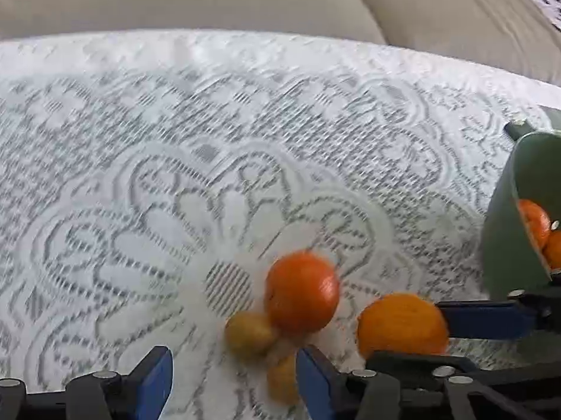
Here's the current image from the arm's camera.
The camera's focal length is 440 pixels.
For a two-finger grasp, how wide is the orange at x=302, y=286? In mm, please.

about 39 millimetres

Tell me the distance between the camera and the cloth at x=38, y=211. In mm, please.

about 267 millimetres

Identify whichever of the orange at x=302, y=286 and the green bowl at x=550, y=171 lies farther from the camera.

the green bowl

